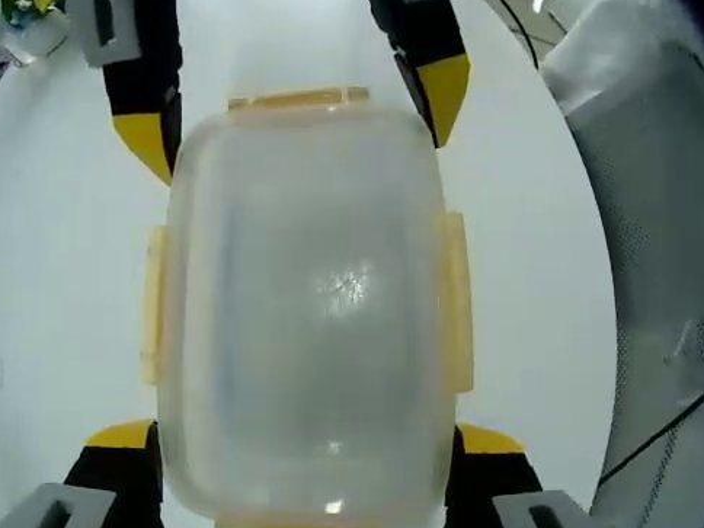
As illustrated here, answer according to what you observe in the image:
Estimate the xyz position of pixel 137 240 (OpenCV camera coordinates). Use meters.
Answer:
(-0.148, -0.019, 0.177)

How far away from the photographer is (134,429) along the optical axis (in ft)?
0.233

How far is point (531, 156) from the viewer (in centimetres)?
19.9

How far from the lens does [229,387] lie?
4.55 inches

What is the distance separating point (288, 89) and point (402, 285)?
179 millimetres

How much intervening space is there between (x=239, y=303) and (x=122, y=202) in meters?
0.152

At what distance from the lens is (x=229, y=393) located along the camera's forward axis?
0.376ft

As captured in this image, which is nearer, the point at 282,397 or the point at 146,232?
the point at 282,397

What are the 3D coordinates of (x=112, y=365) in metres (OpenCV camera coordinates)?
(-0.162, 0.069, 0.155)

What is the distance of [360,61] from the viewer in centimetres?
21.7

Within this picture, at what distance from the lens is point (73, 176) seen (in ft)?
0.631

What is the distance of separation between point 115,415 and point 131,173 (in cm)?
18.6

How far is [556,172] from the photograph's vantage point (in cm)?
19.7

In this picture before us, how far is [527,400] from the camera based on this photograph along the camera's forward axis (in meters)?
0.158

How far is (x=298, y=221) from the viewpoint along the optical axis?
13.6 cm

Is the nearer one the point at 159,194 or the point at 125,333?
the point at 125,333

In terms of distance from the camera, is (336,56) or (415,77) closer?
(415,77)

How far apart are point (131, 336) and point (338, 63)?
261 mm

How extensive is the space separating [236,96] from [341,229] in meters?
0.162

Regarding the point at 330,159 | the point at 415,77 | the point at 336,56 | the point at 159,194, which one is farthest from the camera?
the point at 336,56

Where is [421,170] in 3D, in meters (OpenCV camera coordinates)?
(0.034, -0.045, 0.142)

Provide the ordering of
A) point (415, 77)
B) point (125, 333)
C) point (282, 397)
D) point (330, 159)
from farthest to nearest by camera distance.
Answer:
point (125, 333), point (330, 159), point (282, 397), point (415, 77)

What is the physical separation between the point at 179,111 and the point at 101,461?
0.413 feet
